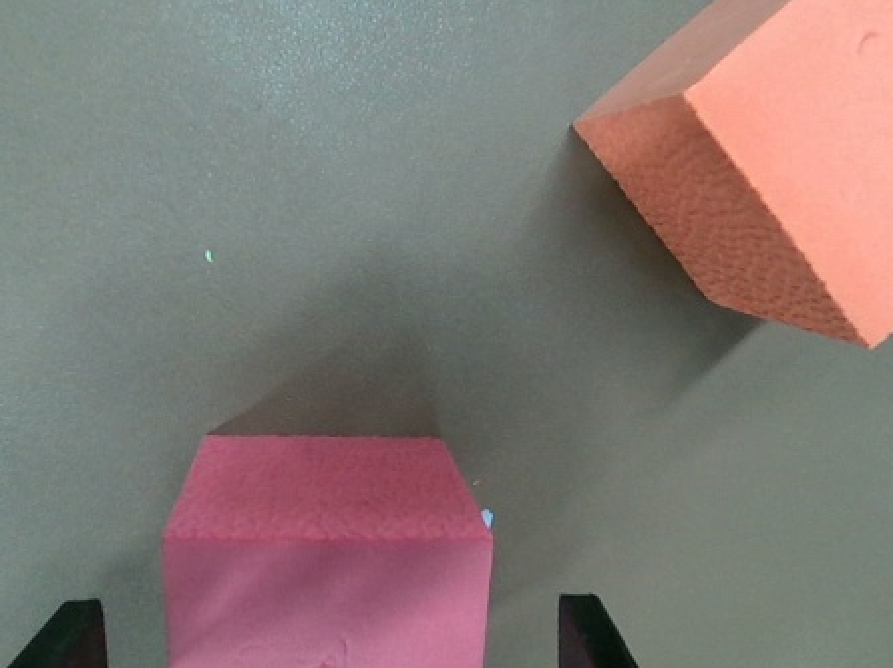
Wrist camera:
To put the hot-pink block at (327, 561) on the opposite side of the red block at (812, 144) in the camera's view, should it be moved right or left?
Right
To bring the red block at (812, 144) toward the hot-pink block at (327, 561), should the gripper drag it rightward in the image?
No
